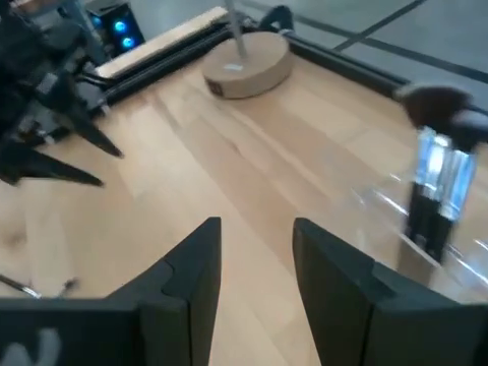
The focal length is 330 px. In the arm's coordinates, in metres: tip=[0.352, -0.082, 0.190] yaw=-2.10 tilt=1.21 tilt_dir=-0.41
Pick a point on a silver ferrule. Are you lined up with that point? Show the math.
Silver ferrule: pixel (458, 178)
Spot straight below the gripper: below the picture
Error right in the picture: about 0.121 m
Error up in the picture: about 0.098 m
Picture right, in the arm's axes = (cos(yaw), sin(yaw)) = (cos(-2.10), sin(-2.10)) = (-0.505, -0.863)
Picture up, in the arm's axes = (-sin(yaw), cos(yaw)) = (0.863, -0.505)
Move = error right * picture right + error up * picture up = 0.121 * (-0.505, -0.863) + 0.098 * (0.863, -0.505) = (0.023, -0.154) m
New position = tip + move = (0.352, -0.082) + (0.023, -0.154) = (0.375, -0.236) m
Distance to move = sqrt(0.023^2 + (-0.154)^2) = 0.156 m
Lined up (within 0.02 m)? 0.156 >= 0.02, so no
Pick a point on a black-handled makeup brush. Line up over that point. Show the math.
Black-handled makeup brush: pixel (474, 125)
Spot straight below the gripper: below the picture
Error right in the picture: about 0.131 m
Error up in the picture: about 0.109 m
Picture right, in the arm's axes = (cos(yaw), sin(yaw)) = (cos(-2.10), sin(-2.10)) = (-0.505, -0.863)
Picture up, in the arm's axes = (-sin(yaw), cos(yaw)) = (0.863, -0.505)
Move = error right * picture right + error up * picture up = 0.131 * (-0.505, -0.863) + 0.109 * (0.863, -0.505) = (0.028, -0.168) m
New position = tip + move = (0.352, -0.082) + (0.028, -0.168) = (0.380, -0.250) m
Distance to move = sqrt(0.028^2 + (-0.168)^2) = 0.170 m
Already lined up (within 0.02 m)? 0.170 >= 0.02, so no
